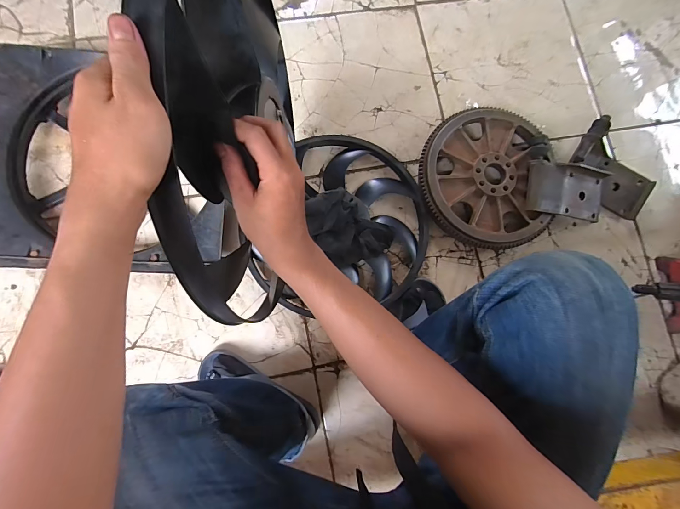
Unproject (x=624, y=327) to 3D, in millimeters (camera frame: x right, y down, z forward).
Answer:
(221, 57, 251)

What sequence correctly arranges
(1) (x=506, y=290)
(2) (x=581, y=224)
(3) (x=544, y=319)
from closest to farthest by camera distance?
(3) (x=544, y=319), (1) (x=506, y=290), (2) (x=581, y=224)

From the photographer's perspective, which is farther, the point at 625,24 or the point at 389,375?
the point at 625,24

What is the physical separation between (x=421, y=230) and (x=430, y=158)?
15.5 cm

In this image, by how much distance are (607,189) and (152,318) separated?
1046 mm

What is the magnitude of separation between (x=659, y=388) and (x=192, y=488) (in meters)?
0.922

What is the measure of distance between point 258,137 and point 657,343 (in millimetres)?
960

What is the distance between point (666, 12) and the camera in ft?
2.696

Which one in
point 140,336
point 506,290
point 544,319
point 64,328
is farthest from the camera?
point 140,336

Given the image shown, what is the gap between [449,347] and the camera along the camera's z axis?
402mm

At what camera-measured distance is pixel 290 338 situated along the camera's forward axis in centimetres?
66.4

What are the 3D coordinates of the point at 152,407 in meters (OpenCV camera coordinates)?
(-0.157, 0.129, 0.270)

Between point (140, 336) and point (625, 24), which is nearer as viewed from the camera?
point (140, 336)

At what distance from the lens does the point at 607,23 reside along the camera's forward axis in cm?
81.3

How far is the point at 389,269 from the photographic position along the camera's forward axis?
70.1 centimetres

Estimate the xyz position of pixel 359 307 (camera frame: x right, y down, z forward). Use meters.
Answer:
(0.017, 0.048, 0.294)

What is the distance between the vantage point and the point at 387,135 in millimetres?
747

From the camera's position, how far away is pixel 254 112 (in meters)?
0.360

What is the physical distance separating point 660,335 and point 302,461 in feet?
2.719

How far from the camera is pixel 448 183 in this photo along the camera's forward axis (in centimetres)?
69.3

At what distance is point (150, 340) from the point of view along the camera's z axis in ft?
2.118

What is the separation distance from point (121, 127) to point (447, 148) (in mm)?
659

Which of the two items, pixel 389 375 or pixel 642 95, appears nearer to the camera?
pixel 389 375
